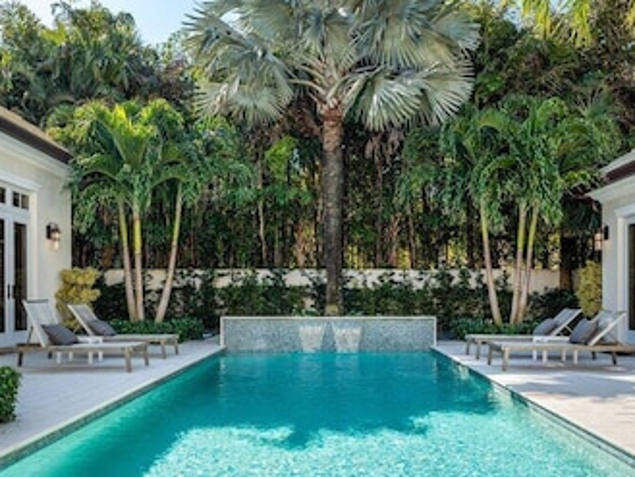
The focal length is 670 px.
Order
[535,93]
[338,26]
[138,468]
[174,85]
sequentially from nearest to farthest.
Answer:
[138,468] < [338,26] < [535,93] < [174,85]

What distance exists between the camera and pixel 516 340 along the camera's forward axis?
11.2 meters

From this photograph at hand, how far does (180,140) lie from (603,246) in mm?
9208

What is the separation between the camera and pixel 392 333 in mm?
14216

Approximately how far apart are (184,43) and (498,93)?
289 inches

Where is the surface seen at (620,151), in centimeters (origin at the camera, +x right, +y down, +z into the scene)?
(723, -206, 1575)

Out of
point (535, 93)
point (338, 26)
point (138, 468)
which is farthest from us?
point (535, 93)

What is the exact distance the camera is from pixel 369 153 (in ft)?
53.2

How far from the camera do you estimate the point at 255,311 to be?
16.5m

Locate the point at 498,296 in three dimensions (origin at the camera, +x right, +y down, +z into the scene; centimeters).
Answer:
(448, 143, 1625)

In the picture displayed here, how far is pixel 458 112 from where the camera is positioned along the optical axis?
14422mm

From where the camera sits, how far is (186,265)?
17290 mm

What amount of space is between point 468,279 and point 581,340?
628 cm

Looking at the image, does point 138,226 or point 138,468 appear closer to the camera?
point 138,468

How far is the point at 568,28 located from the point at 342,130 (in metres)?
8.07

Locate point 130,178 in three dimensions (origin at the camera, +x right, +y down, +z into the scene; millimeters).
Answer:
(-3678, -1165, 13528)

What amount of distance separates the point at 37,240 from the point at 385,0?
8.45m

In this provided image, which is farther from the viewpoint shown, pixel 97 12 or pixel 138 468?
pixel 97 12

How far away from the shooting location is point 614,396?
7.32m

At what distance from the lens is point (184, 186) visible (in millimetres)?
14268

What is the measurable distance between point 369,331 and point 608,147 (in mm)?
6569

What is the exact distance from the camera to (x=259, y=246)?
1717 cm
